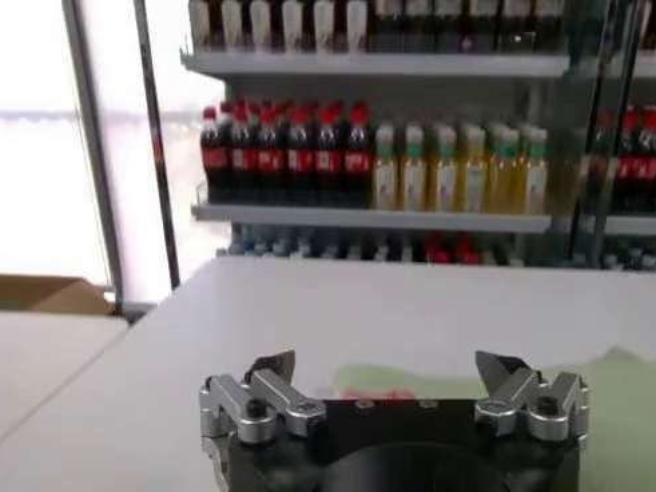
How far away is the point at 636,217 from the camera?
1006 mm

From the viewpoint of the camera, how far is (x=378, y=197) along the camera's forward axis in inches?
43.30

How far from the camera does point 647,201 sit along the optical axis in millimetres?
1019

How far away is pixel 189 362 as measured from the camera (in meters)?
0.37

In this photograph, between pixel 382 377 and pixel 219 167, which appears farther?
pixel 219 167

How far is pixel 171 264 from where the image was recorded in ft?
3.68

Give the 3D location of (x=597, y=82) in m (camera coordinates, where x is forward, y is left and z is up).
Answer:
(0.857, -0.550, 0.333)

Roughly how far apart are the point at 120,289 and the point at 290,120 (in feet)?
4.66

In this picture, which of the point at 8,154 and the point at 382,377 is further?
the point at 8,154

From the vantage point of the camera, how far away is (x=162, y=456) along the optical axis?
11.01 inches

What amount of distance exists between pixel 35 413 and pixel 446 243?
1.07 m

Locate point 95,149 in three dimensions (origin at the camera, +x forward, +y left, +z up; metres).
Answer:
(1.881, 0.949, 0.397)

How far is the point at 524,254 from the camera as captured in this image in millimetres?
1192

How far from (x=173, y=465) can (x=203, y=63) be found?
1004 millimetres

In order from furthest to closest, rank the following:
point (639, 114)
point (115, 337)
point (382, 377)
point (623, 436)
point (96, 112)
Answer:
point (96, 112), point (639, 114), point (115, 337), point (382, 377), point (623, 436)

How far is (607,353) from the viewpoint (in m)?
0.37

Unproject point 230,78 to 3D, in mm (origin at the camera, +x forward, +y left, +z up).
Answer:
(1380, 295, 513)

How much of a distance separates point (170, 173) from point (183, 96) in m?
0.31

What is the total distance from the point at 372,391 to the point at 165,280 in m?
1.90

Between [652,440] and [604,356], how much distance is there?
9.8cm

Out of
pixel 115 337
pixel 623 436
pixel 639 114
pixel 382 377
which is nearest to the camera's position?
pixel 623 436

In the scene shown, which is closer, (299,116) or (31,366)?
(31,366)

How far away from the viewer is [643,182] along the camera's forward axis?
100.1cm
